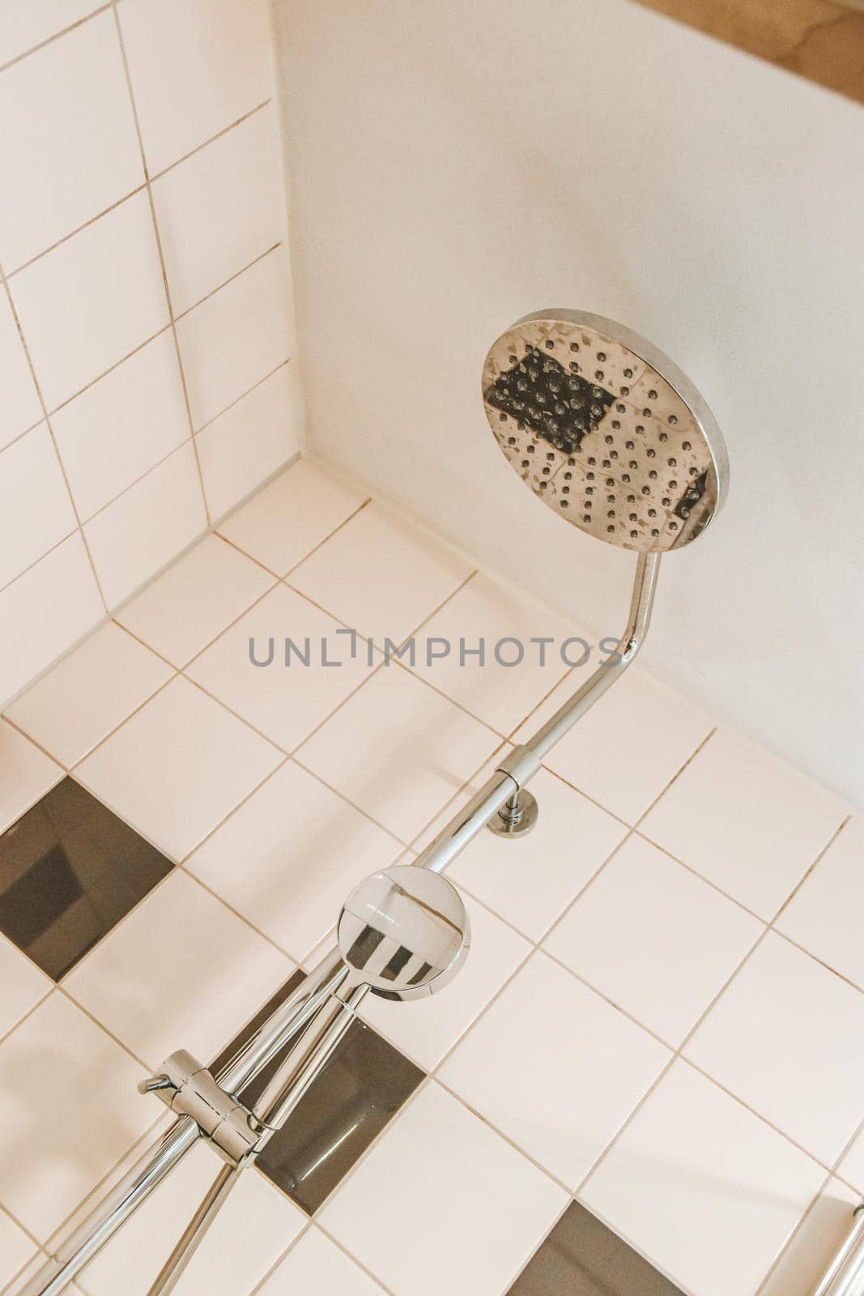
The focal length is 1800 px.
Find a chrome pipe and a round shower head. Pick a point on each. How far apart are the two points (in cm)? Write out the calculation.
Chrome pipe: at (550, 730), depth ≈ 147.9 cm
Round shower head: at (605, 429), depth ≈ 131.4 cm
Gap in the image plane ≈ 22.9 cm
Depth gap = 147.9 - 131.4 = 16.5 cm
Distance = √(gap in the image plane² + depth gap²) = √(22.9² + 16.5²) = 28.2 cm
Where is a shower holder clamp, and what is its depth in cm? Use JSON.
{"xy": [205, 1106], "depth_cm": 124.0}
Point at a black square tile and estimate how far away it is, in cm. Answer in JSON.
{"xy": [333, 1110], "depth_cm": 147.5}
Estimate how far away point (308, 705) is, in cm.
168.4
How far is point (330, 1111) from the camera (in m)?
1.474
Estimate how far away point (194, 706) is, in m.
1.677
